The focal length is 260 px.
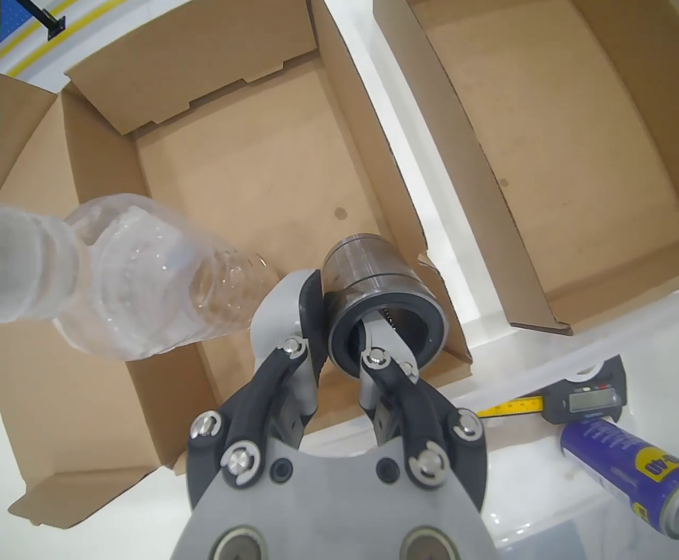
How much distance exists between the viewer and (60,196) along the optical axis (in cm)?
18.3

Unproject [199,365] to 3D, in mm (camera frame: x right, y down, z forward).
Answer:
(-121, 67, 225)

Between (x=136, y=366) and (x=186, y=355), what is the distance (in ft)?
0.146

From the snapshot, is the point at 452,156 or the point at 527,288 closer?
the point at 527,288

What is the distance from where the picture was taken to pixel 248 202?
0.231 meters

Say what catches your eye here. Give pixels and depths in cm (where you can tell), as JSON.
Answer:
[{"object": "clear plastic bottle", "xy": [137, 281]}, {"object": "steel cylindrical bearing", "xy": [372, 275], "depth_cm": 12.0}]

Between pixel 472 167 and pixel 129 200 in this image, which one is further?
pixel 472 167

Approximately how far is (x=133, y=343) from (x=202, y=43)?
0.798 feet

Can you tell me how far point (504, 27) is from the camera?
21.6 centimetres

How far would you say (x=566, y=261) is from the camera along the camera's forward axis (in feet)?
0.682

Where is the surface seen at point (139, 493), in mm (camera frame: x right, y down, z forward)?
(-196, 204, 235)

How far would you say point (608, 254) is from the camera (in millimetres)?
205

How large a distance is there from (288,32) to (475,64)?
169 mm

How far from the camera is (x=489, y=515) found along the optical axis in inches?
8.18

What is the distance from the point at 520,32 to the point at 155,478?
558 millimetres

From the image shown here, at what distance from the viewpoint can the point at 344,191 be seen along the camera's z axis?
22.4cm

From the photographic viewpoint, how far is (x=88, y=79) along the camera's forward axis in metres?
0.183

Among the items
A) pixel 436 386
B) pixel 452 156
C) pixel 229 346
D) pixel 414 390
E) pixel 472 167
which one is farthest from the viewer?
pixel 229 346
